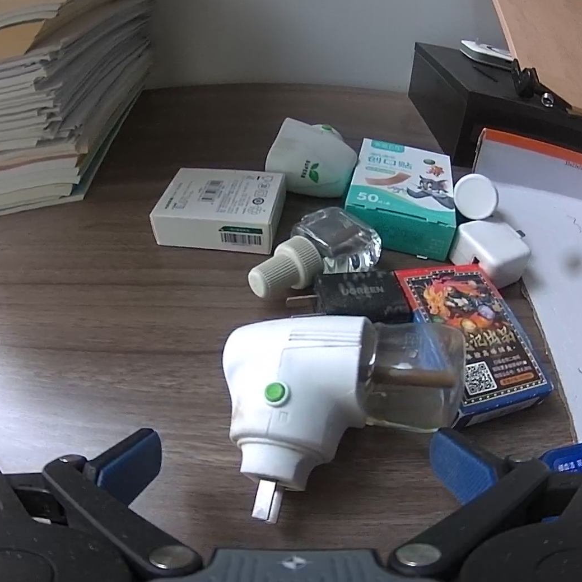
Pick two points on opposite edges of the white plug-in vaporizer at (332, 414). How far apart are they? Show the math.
True size ≈ 8.8 cm
Edge pixels: (230, 425), (460, 401)
Apparent size = √((460 − 230)² + (425 − 401)²) = 231 px
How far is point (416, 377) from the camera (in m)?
0.145
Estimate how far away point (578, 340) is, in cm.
21.8
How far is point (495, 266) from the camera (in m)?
0.223
